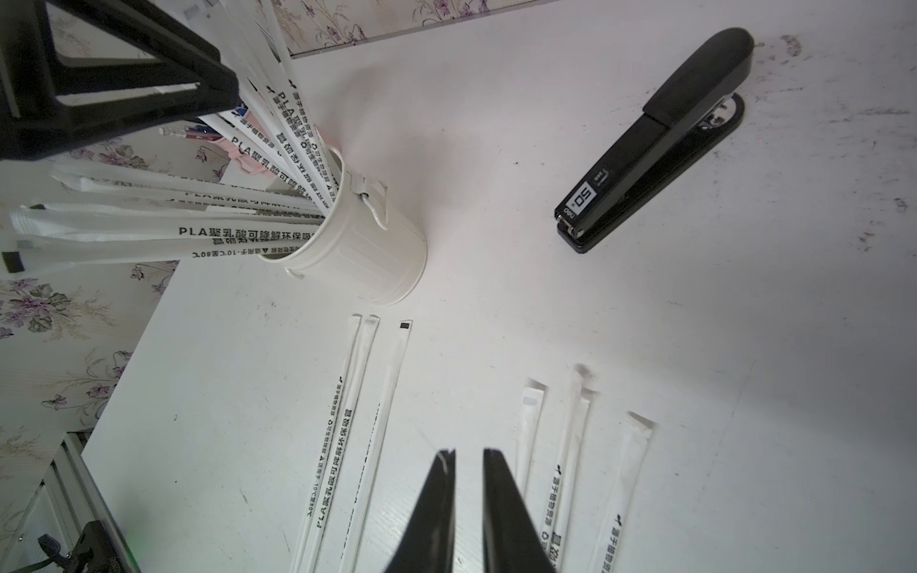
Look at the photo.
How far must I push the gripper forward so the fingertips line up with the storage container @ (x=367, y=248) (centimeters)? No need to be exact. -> 17 centimeters from the fingertips.
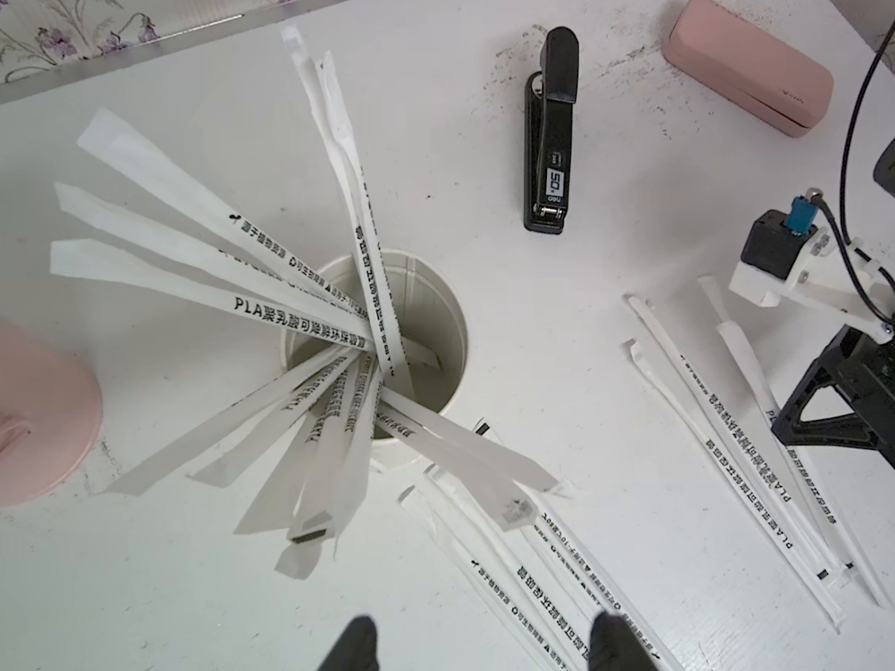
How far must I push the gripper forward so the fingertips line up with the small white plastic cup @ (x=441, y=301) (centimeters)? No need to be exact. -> 21 centimeters from the fingertips.
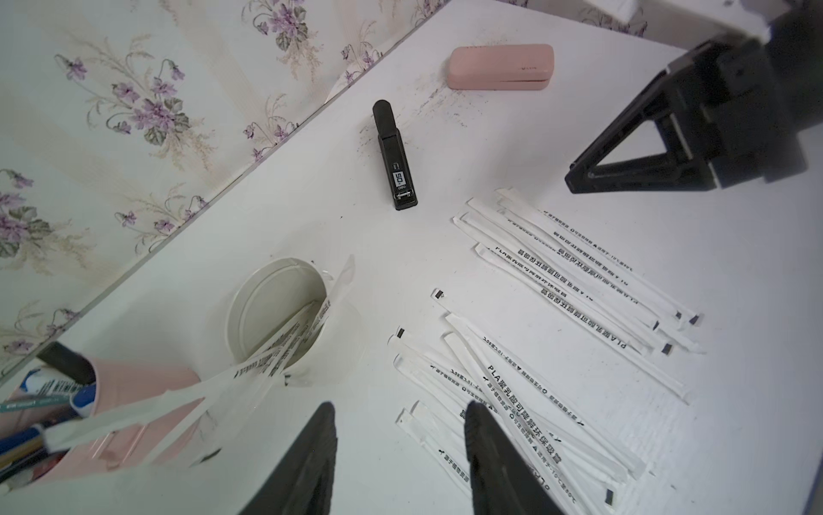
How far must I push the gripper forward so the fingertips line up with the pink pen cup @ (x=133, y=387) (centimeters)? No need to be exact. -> 12 centimeters from the fingertips.
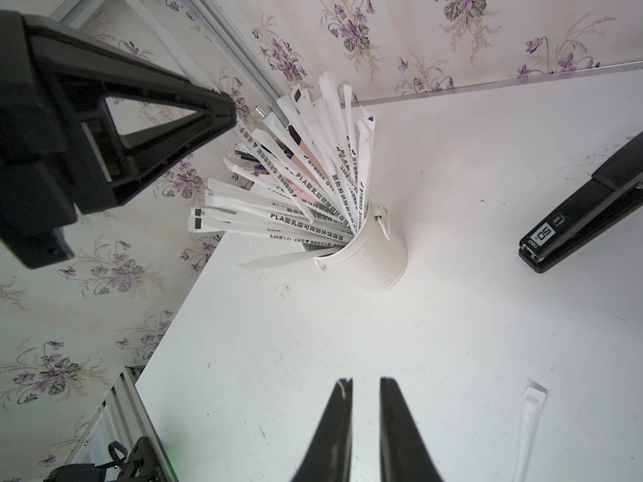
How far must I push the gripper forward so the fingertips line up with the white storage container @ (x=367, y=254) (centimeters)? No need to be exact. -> 19 centimeters from the fingertips.
